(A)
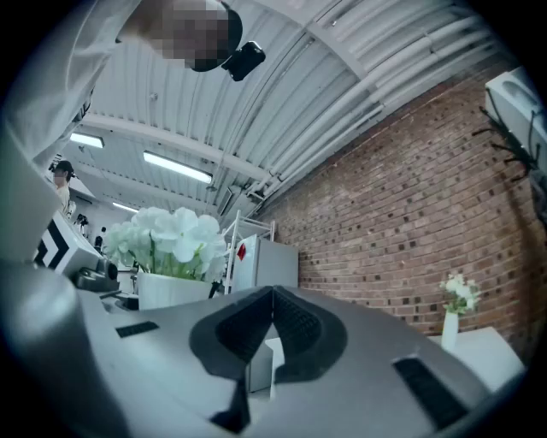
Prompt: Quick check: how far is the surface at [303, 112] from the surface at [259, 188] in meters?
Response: 1.23

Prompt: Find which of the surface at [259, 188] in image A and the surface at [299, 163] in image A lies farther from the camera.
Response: surface at [259, 188] in image A

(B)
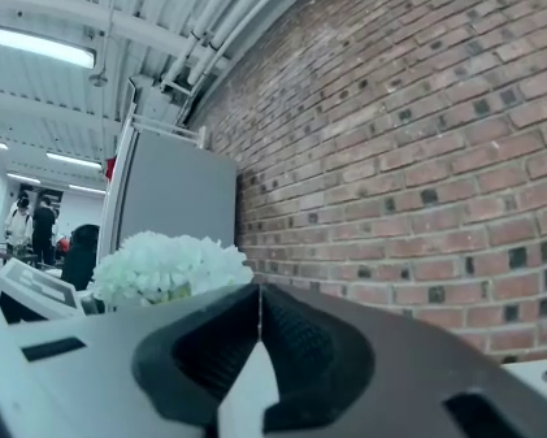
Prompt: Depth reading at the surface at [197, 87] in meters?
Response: 1.49

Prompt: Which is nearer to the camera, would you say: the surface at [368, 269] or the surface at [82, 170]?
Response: surface at [368, 269]

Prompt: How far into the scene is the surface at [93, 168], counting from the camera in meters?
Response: 3.01

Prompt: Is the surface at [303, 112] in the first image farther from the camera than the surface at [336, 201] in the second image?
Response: Yes.

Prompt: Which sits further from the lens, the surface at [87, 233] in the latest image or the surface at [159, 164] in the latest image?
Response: surface at [87, 233] in the latest image

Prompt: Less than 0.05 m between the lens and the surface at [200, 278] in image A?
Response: No.

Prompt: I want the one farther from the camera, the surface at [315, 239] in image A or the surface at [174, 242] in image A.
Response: surface at [315, 239] in image A

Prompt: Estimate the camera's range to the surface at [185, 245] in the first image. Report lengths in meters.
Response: 0.09

